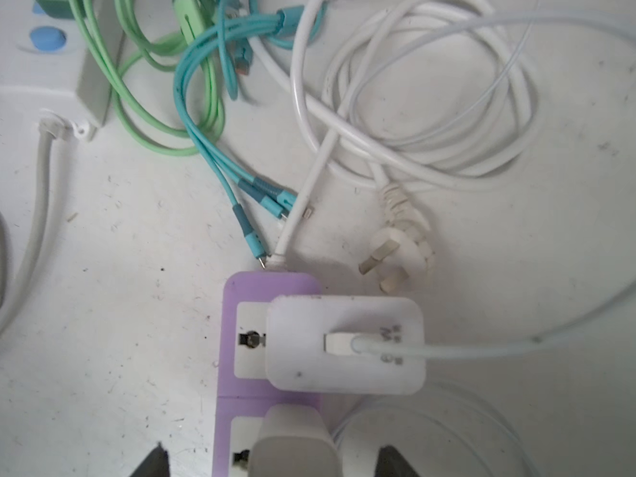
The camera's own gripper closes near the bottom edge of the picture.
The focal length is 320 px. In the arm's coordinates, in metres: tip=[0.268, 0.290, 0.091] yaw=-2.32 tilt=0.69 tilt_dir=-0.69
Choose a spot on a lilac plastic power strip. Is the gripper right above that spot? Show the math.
Lilac plastic power strip: pixel (246, 397)
Where the gripper would land: (271, 462)
Gap right in the picture ≈ -0.014 m
Gap up in the picture ≈ 0.010 m
Picture right, in the arm's axes = (cos(yaw), sin(yaw)) = (cos(-2.32), sin(-2.32)) = (-0.681, -0.732)
Picture up, in the arm's axes = (-sin(yaw), cos(yaw)) = (0.732, -0.681)
Move = gap right × picture right + gap up × picture up = -0.014 × (-0.681, -0.732) + 0.010 × (0.732, -0.681) = (0.017, 0.003) m
Goal = tip + move = (0.268, 0.290) + (0.017, 0.003) = (0.285, 0.293) m
Length of the move = √(0.017² + 0.003²) = 0.017 m
Lined up (within 0.02 m)? 0.017 < 0.02, so yes
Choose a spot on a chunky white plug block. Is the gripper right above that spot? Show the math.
Chunky white plug block: pixel (310, 322)
Where the gripper would land: (271, 462)
Gap right in the picture ≈ 0.013 m
Gap up in the picture ≈ 0.038 m
Picture right, in the arm's axes = (cos(yaw), sin(yaw)) = (cos(-2.32), sin(-2.32)) = (-0.681, -0.732)
Picture up, in the arm's axes = (-sin(yaw), cos(yaw)) = (0.732, -0.681)
Move = gap right × picture right + gap up × picture up = 0.013 × (-0.681, -0.732) + 0.038 × (0.732, -0.681) = (0.019, -0.035) m
Goal = tip + move = (0.268, 0.290) + (0.019, -0.035) = (0.287, 0.255) m
Length of the move = √(0.019² + (-0.035)²) = 0.040 m
Lined up (within 0.02 m)? 0.040 ≥ 0.02, so no
